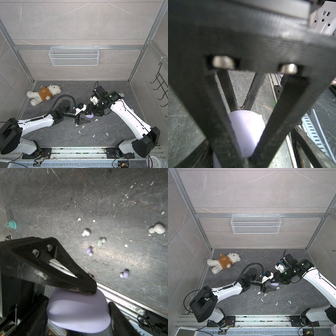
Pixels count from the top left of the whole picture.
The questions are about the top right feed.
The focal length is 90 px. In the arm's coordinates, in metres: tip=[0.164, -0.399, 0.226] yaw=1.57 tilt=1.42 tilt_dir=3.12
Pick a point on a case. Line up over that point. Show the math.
Case: at (247, 127)
Where the gripper would land: (257, 133)
Error right in the image ~ -0.010 m
Error up in the image ~ -0.004 m
Image right, in the arm's axes = (cos(yaw), sin(yaw)) = (cos(1.57), sin(1.57)) = (0.001, 1.000)
Image up, in the arm's axes = (-sin(yaw), cos(yaw)) = (-1.000, 0.001)
Move = error right * image right + error up * image up = -0.010 * (0.001, 1.000) + (-0.004) * (-1.000, 0.001) = (0.004, -0.010) m
Goal = tip + move = (0.164, -0.399) + (0.004, -0.010) = (0.168, -0.409) m
Length of the move = sqrt(0.004**2 + (-0.010)**2) = 0.011 m
Already lined up (within 0.02 m)? 0.011 < 0.02, so yes
